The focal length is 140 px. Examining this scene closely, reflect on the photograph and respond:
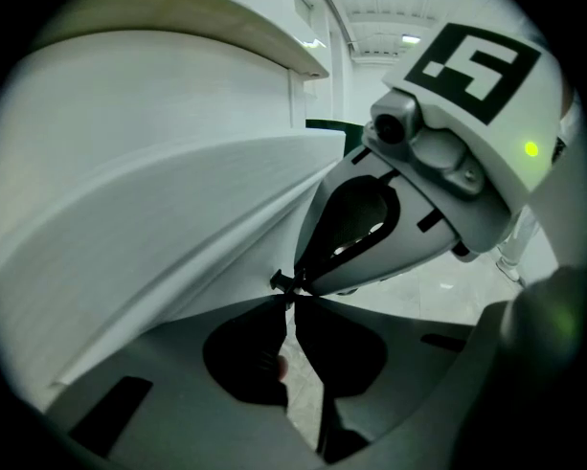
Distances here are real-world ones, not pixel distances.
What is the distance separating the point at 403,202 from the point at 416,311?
28.76 inches

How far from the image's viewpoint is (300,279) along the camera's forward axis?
0.390 feet

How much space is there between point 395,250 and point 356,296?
2.026 feet

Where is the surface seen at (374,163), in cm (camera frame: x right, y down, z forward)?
(6.3, -5.5, 9.6)

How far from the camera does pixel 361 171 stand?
10.2cm

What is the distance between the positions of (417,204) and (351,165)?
61 millimetres

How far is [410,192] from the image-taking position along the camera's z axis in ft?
0.253

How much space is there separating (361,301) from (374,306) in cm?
6.4

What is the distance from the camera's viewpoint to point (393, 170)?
8.7 centimetres

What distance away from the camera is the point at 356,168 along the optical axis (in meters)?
0.105

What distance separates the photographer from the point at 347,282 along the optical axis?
98mm

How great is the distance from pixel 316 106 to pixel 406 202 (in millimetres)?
2029

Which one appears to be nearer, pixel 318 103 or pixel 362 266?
pixel 362 266

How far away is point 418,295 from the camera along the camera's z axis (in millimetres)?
541

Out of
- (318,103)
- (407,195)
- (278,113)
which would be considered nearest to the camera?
(407,195)

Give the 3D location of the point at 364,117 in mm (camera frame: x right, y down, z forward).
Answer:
(1546, -2524, 2387)

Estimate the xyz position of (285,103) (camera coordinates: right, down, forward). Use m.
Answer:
(-0.009, -0.165, 0.142)

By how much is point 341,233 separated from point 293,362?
0.569 meters

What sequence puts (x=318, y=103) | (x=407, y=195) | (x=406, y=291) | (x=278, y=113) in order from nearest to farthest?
(x=407, y=195)
(x=278, y=113)
(x=406, y=291)
(x=318, y=103)

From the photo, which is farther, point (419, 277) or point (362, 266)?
point (419, 277)

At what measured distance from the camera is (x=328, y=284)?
104mm

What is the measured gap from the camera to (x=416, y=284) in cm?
58.4
